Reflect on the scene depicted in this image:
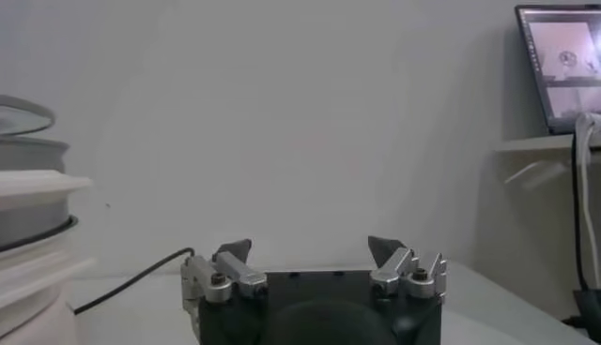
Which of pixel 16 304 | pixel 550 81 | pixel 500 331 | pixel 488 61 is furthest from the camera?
pixel 488 61

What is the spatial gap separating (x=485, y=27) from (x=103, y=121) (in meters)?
0.71

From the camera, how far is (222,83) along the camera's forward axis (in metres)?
0.53

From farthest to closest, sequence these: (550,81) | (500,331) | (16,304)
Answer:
1. (550,81)
2. (500,331)
3. (16,304)

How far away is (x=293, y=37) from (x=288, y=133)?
0.549ft

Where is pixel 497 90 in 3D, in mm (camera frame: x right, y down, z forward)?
(370, -167, 583)

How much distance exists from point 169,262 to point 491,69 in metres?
0.69

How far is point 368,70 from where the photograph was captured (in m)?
0.56

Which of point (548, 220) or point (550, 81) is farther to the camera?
point (548, 220)

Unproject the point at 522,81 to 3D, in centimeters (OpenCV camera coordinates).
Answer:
(42.1, -18.6, 58.7)

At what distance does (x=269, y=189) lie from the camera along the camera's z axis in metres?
0.55

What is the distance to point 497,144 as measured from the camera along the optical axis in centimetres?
57.8

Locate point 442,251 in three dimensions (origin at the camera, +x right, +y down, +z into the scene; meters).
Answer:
(0.266, 0.140, 0.587)

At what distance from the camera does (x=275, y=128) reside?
21.56 inches

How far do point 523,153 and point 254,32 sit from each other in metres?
0.52

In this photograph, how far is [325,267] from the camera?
0.57 metres

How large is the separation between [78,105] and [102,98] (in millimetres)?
42

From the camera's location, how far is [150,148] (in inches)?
20.92

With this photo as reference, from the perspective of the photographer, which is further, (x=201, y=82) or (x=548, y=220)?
(x=548, y=220)

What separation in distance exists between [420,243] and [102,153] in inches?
23.28

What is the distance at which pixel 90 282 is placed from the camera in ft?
1.69

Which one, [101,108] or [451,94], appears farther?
[451,94]

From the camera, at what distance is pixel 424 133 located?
1.883 ft
